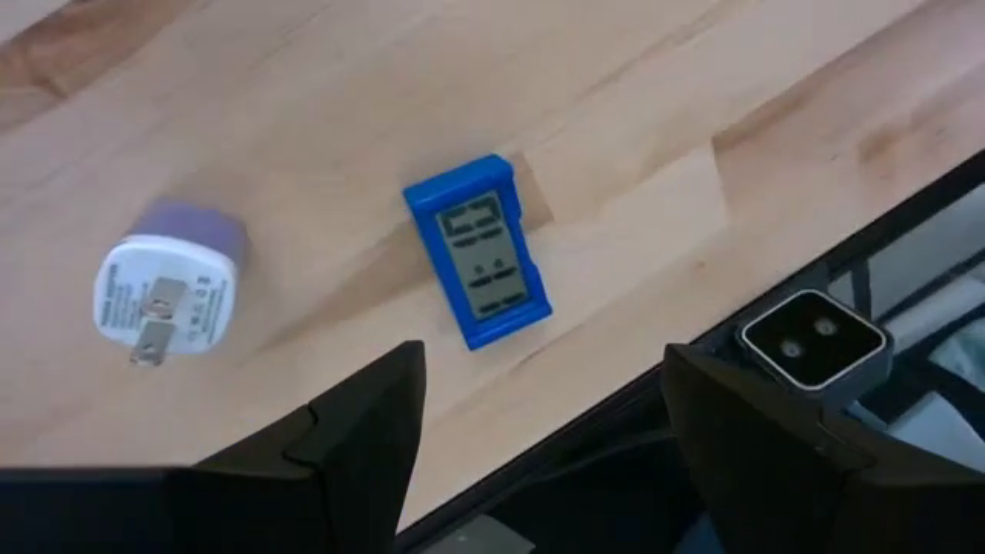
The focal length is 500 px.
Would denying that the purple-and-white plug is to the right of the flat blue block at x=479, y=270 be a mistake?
no

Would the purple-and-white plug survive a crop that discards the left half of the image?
no

